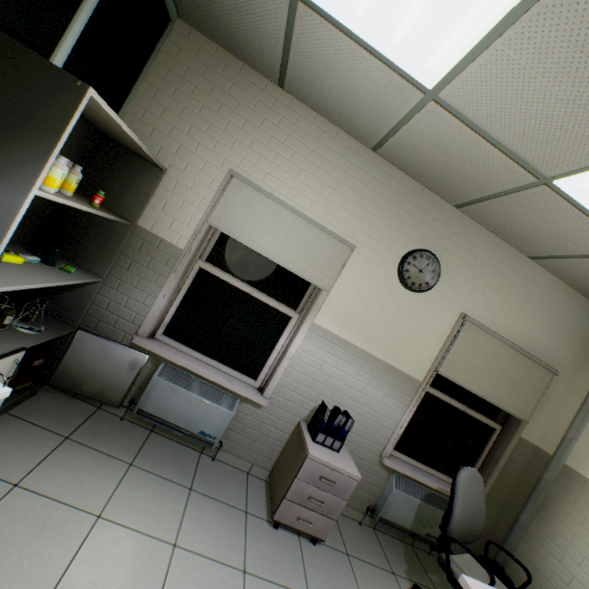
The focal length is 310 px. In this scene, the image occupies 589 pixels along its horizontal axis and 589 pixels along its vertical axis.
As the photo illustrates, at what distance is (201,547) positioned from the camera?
2080 mm

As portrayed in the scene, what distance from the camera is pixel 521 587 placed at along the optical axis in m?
2.33

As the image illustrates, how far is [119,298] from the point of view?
9.04 ft

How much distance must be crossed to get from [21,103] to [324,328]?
251cm

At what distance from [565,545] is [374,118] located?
13.8ft

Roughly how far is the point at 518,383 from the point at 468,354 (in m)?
0.69

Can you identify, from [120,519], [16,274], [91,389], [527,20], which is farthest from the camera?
[91,389]

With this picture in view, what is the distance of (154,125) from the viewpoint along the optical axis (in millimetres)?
2656

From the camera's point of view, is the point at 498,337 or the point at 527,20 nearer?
the point at 527,20

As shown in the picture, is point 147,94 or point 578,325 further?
point 578,325

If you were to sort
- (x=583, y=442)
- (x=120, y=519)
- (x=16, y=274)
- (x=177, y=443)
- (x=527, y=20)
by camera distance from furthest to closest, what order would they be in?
(x=583, y=442) → (x=177, y=443) → (x=120, y=519) → (x=16, y=274) → (x=527, y=20)

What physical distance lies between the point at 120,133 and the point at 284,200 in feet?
4.49

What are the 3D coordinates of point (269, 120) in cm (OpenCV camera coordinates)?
(-22, -158, 277)

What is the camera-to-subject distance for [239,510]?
255 centimetres

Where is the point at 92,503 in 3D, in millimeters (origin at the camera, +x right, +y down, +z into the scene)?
(-1266, 1309, 1967)

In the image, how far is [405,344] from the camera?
3.15 meters

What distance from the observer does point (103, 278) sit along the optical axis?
253cm

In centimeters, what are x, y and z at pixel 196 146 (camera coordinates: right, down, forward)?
(-86, -131, 271)

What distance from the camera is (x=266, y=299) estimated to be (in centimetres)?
303

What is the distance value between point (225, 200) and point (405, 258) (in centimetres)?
178

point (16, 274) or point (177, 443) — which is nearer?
point (16, 274)

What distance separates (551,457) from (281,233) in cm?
367

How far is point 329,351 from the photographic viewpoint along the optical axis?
120 inches
